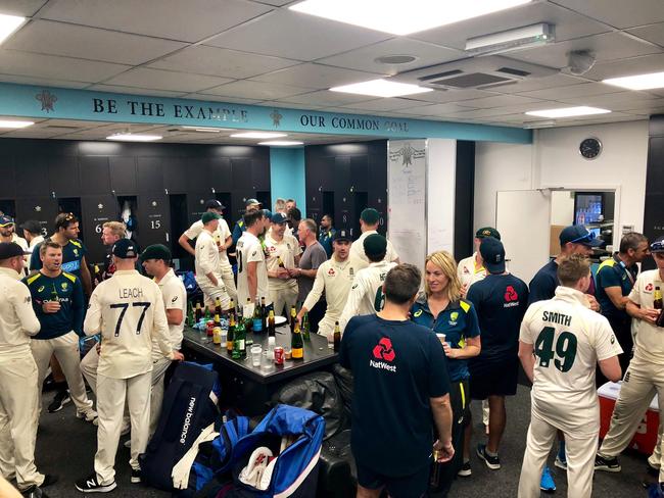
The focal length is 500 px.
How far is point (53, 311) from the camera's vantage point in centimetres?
375

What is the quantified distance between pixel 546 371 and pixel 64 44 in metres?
3.08

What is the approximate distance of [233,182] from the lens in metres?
9.22

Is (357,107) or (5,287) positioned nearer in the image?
(5,287)

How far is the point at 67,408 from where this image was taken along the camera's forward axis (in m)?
4.55

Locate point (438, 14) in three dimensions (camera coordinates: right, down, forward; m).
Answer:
(0.50, -1.10, 2.36)

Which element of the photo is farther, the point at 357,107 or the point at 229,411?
the point at 357,107

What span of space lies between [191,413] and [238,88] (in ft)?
8.34

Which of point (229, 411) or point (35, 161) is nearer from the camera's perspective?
point (229, 411)

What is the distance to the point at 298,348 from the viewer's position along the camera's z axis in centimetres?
340

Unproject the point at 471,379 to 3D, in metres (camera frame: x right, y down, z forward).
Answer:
(0.93, 0.87, 3.34)

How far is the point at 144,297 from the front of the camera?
3.30m

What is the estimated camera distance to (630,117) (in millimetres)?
6762

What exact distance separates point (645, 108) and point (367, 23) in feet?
16.0

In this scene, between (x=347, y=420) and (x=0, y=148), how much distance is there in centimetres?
646

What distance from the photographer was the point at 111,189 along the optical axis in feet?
25.9

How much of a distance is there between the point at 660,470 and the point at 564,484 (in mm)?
568

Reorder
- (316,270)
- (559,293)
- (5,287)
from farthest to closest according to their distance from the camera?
(316,270), (5,287), (559,293)

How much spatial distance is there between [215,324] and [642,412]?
309cm

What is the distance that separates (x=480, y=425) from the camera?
4.08 meters

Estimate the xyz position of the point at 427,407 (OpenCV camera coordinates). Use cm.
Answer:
(42, 69, 218)

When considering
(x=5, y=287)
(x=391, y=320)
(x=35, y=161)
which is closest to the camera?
(x=391, y=320)

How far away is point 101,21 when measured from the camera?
2.33 m
